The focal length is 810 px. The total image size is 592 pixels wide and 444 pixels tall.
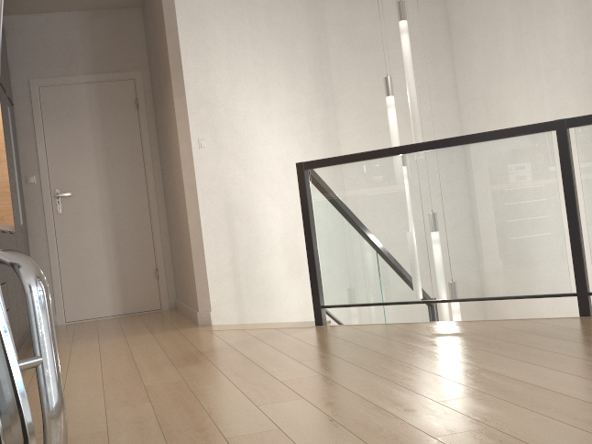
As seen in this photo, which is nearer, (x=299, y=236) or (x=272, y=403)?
(x=272, y=403)

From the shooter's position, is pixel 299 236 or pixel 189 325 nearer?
pixel 189 325

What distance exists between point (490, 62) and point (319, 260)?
310 centimetres

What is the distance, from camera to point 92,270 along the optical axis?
697 centimetres

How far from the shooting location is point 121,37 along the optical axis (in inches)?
279

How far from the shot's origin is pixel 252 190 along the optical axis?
6.22 m

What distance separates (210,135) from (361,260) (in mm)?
1646

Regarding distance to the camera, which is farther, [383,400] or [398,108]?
[398,108]

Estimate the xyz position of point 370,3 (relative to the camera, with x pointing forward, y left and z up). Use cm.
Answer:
(768, -70, 206)

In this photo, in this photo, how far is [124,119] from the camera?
23.2 ft

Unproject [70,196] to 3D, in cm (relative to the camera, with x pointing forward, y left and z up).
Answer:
(694, 196, 22)

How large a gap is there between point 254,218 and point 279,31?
1.71 meters

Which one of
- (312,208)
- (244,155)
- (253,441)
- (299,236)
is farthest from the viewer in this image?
(299,236)

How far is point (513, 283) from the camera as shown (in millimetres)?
4388

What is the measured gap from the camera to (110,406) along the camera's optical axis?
128 inches

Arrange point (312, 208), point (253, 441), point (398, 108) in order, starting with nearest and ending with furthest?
point (253, 441) → point (312, 208) → point (398, 108)

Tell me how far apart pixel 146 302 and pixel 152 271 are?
0.28 meters

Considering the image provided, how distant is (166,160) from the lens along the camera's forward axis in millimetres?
6622

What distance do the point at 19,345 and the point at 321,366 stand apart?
9.24 ft

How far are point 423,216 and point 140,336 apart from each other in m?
2.12

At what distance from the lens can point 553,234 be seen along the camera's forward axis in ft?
14.0

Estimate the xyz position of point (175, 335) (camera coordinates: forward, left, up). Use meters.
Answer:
(5.30, 0.79, -0.74)

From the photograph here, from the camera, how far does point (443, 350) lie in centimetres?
368
